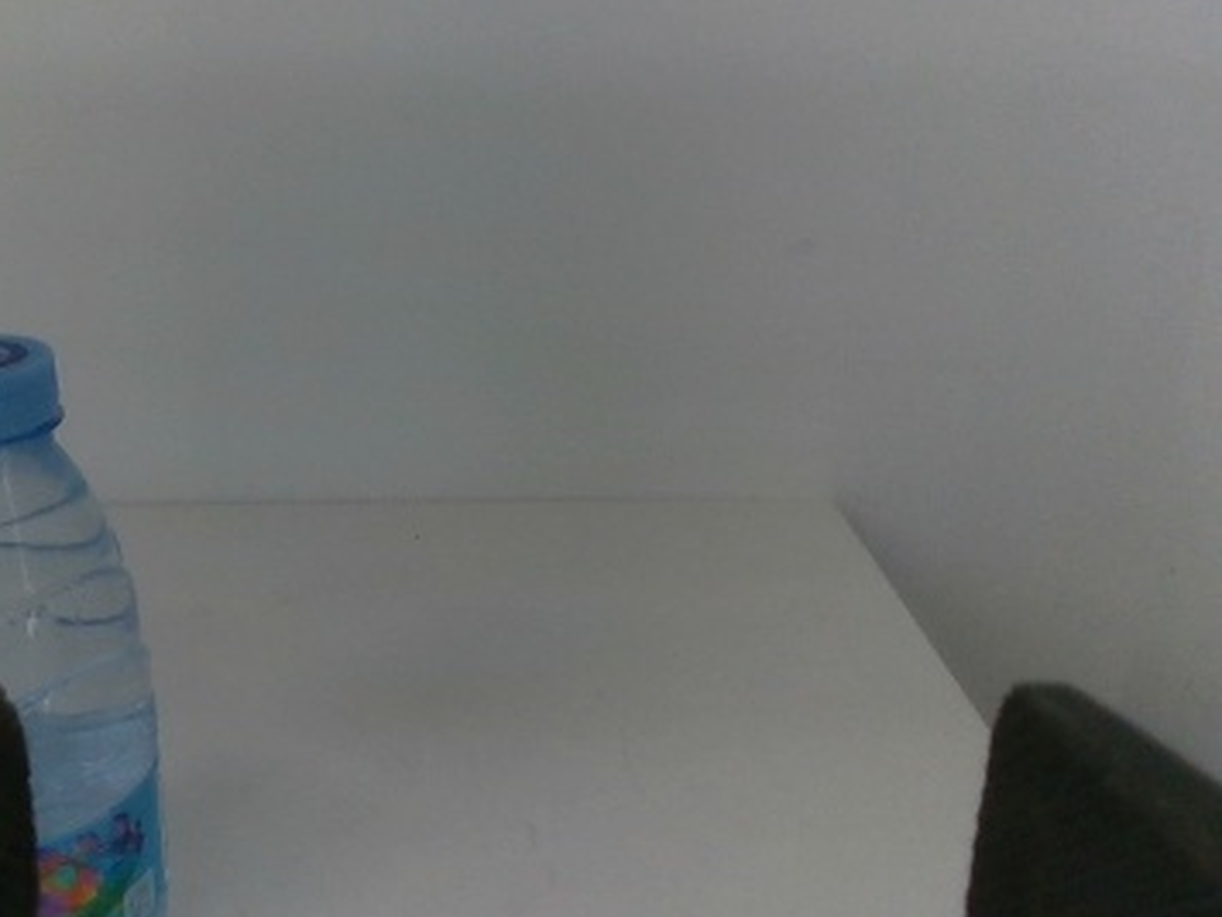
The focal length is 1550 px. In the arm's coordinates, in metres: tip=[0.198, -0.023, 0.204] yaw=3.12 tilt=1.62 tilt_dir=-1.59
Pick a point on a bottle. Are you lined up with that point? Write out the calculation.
Bottle: pixel (1, 592)
Spot straight below the gripper: below the image
Offset right in the image ≈ -0.094 m
Offset up in the image ≈ 0.191 m
Image right, in the arm's axes = (cos(yaw), sin(yaw)) = (cos(3.12), sin(3.12)) = (-1.000, 0.022)
Image up, in the arm's axes = (-sin(yaw), cos(yaw)) = (-0.022, -1.000)
Move = offset right × image right + offset up × image up = -0.094 × (-1.000, 0.022) + 0.191 × (-0.022, -1.000) = (0.090, -0.193) m
Goal = tip + move = (0.198, -0.023) + (0.090, -0.193) = (0.288, -0.216) m
Distance to move = √(0.090² + (-0.193)²) = 0.213 m
Lined up (within 0.02 m)? 0.213 ≥ 0.02, so no
